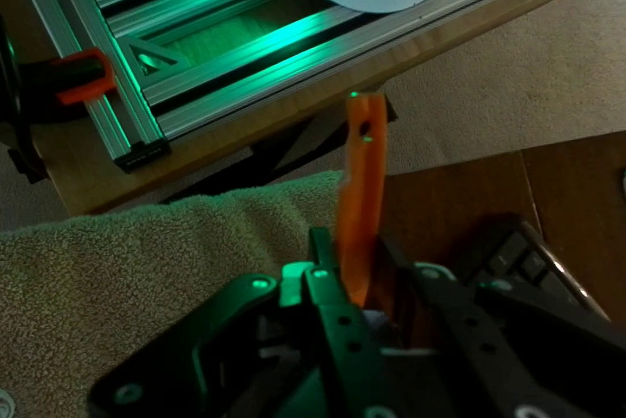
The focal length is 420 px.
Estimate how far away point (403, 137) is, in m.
1.146
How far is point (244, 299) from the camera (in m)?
0.112
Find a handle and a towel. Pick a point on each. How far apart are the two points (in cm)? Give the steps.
Handle: at (364, 175), depth ≈ 15.3 cm
Towel: at (129, 278), depth ≈ 26.7 cm
Offset across the image ≈ 13.5 cm
Depth offset = 26.7 − 15.3 = 11.4 cm
Distance = √(offset across the image² + depth offset²) = √(13.5² + 11.4²) = 17.7 cm
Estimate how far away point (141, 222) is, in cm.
27.5
